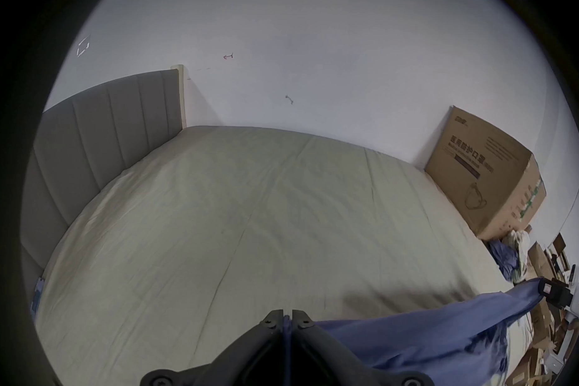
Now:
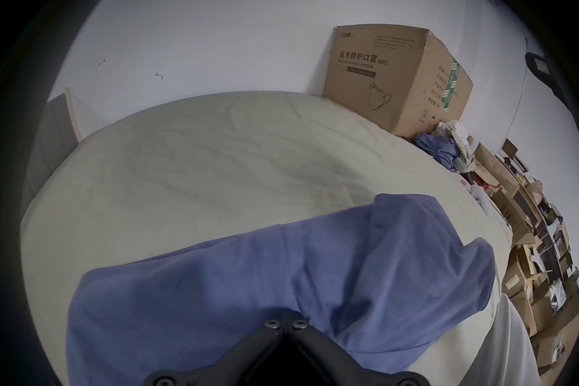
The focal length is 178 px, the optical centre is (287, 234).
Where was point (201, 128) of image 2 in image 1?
[366, 211]
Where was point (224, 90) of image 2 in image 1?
[346, 139]
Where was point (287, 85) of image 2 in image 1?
[399, 151]
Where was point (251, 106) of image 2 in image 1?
[388, 186]
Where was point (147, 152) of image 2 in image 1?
[326, 224]
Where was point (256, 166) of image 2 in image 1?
[420, 286]
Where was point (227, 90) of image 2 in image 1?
[349, 140]
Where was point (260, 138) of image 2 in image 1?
[414, 250]
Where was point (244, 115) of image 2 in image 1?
[391, 203]
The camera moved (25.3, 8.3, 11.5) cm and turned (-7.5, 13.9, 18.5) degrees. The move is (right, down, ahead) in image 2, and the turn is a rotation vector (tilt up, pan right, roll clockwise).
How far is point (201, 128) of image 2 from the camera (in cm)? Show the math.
Match in image 1: (366, 211)
Lens distortion: too large to triangulate
Depth ~ 32.7 cm
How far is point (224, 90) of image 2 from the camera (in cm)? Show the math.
Match in image 1: (346, 139)
Lens distortion: too large to triangulate
Depth ~ 69.1 cm
